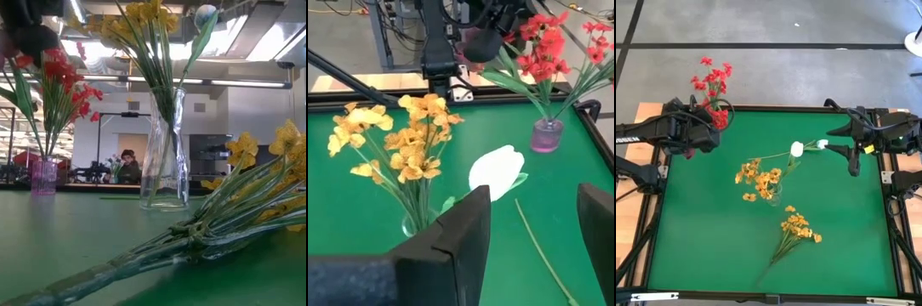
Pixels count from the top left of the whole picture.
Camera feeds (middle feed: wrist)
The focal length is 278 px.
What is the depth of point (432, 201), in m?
0.530
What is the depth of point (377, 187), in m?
0.541
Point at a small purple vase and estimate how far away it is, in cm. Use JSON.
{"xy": [547, 137], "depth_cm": 60.1}
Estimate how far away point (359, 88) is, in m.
0.662
